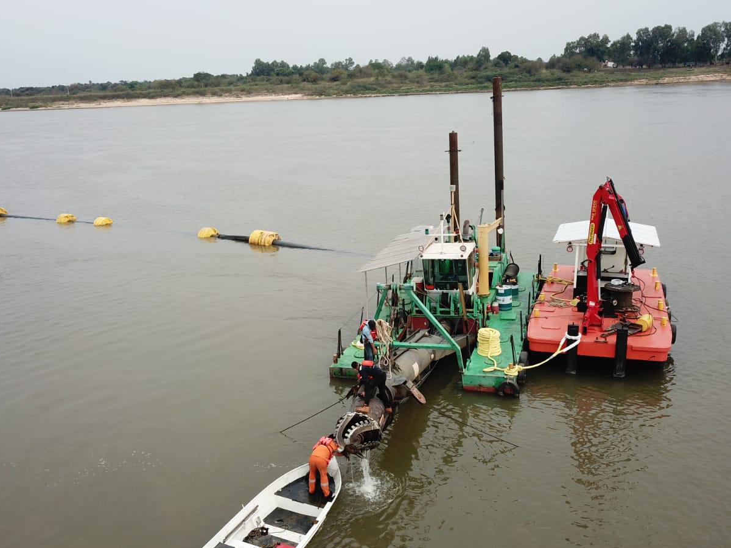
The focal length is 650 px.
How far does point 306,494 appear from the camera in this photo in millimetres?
10830

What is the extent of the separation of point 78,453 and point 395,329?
310 inches

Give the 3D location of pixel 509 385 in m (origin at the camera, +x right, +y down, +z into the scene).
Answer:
(3.20, 2.50, 14.53)

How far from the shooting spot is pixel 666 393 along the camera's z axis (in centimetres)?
1477

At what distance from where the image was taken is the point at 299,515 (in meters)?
10.5

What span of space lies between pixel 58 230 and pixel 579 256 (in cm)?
2713

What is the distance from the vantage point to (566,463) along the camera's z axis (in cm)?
1239

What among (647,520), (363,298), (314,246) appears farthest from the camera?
(314,246)

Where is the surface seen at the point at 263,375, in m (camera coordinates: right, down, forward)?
(-2.58, 2.58, 16.30)

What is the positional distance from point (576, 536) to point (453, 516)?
197 cm

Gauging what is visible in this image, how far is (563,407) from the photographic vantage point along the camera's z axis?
47.0 feet

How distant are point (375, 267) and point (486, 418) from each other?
13.4 feet

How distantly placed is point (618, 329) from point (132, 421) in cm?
1120

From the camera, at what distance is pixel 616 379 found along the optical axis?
50.3ft

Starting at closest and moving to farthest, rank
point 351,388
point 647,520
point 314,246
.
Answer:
1. point 647,520
2. point 351,388
3. point 314,246

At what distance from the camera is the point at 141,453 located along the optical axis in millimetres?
12992

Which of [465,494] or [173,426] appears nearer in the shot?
[465,494]

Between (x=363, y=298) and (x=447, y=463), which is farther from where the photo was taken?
(x=363, y=298)

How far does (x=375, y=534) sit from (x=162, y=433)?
561cm

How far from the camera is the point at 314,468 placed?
10.6 meters

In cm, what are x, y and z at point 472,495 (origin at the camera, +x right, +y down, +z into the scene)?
(189, 395, 1151)

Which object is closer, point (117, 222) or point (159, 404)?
point (159, 404)

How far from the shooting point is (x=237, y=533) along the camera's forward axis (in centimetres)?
973
